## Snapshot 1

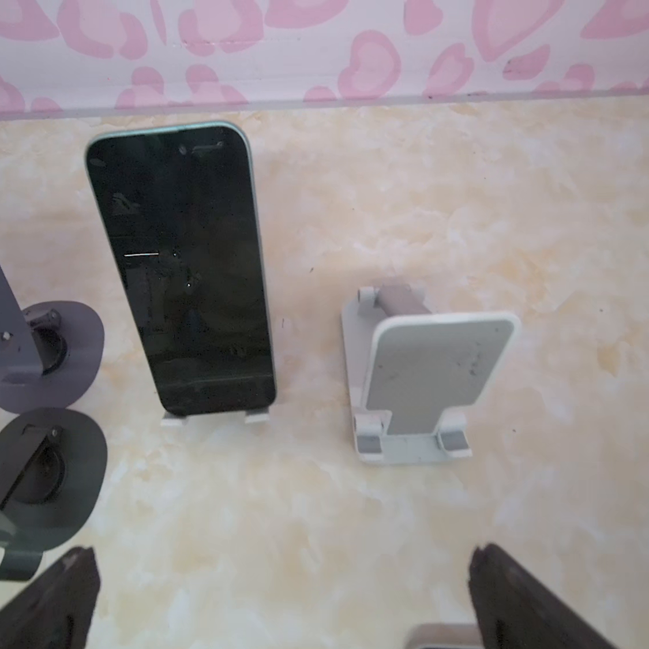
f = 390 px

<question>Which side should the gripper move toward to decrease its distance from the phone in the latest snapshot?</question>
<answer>Left.</answer>
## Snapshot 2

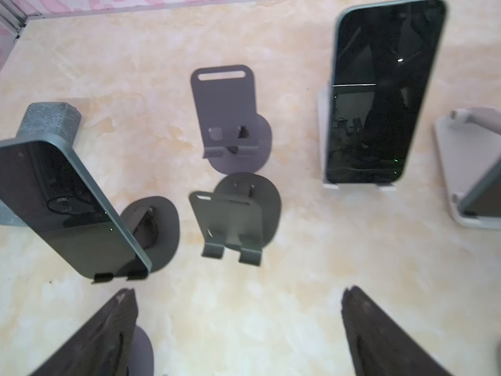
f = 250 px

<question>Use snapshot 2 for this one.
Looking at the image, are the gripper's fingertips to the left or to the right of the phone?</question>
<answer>Left.</answer>
